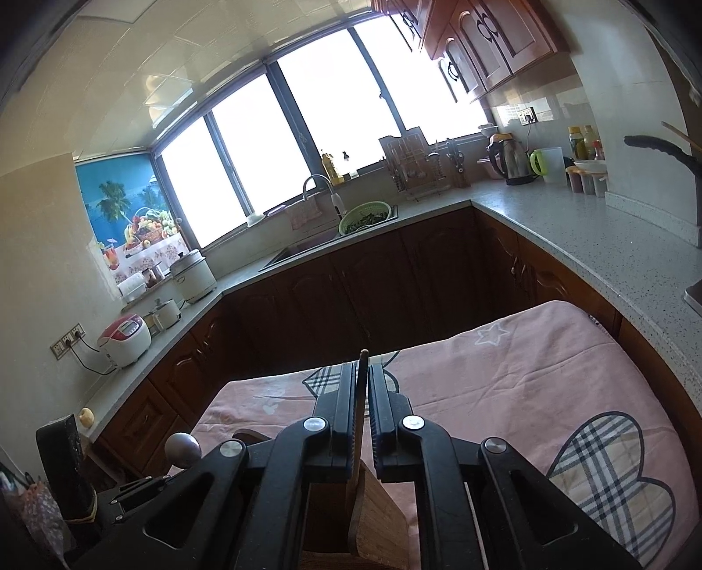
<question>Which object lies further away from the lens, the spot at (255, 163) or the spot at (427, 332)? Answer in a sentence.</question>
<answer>Of the spot at (255, 163) and the spot at (427, 332), the more remote from the camera is the spot at (255, 163).</answer>
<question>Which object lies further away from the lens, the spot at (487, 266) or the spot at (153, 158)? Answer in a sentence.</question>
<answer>Of the spot at (487, 266) and the spot at (153, 158), the more remote from the camera is the spot at (153, 158).</answer>
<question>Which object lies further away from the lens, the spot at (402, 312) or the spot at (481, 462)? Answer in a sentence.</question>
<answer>Of the spot at (402, 312) and the spot at (481, 462), the more remote from the camera is the spot at (402, 312).</answer>
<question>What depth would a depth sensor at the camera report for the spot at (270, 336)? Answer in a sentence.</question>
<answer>The distance from the camera to the spot at (270, 336) is 1.45 metres.</answer>
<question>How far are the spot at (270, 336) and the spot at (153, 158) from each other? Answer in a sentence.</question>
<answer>In the real scene, the spot at (270, 336) and the spot at (153, 158) are separated by 1.94 metres, point to point.</answer>
